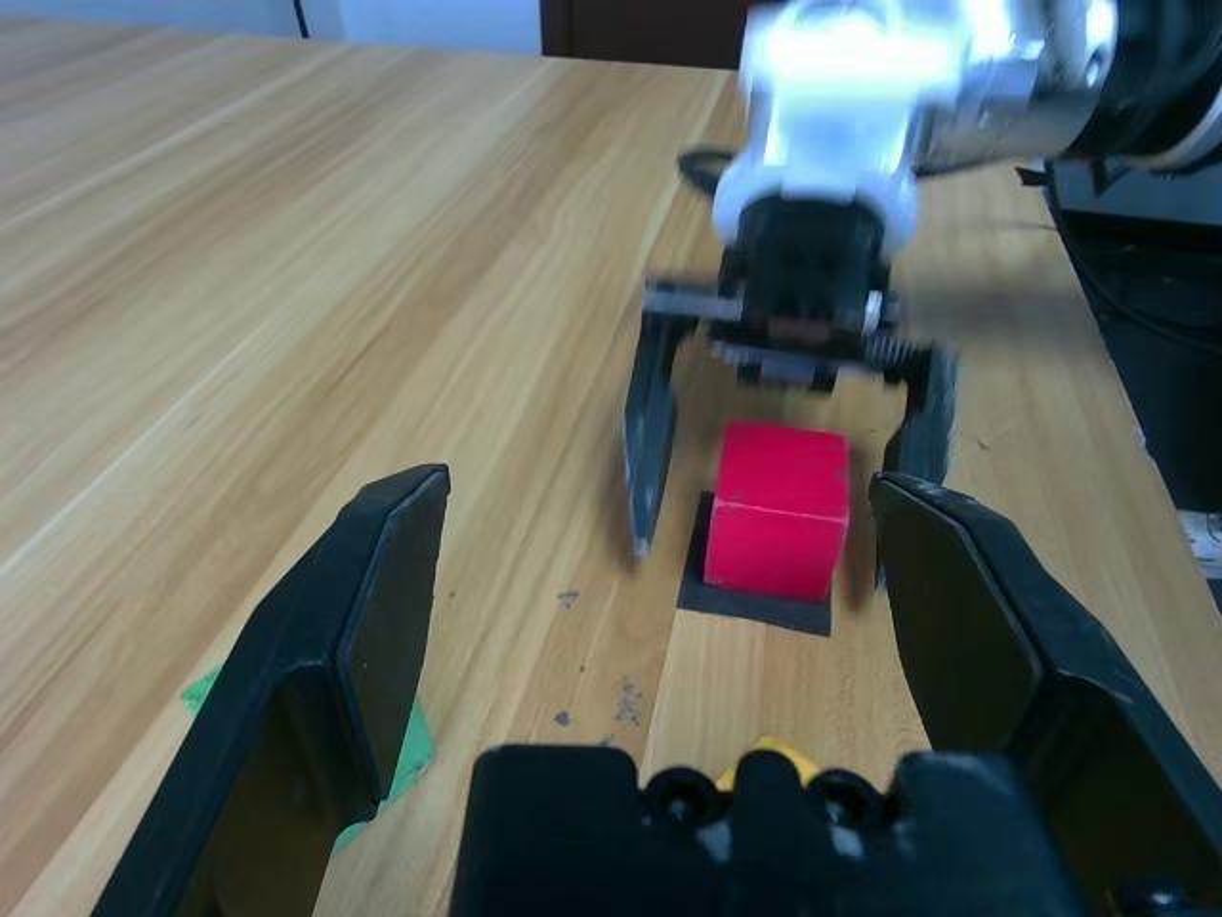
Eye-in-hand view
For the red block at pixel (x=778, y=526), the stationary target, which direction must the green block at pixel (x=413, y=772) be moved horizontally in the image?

right

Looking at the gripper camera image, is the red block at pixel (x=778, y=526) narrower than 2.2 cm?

nope

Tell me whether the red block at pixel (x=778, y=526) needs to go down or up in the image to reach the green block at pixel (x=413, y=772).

down

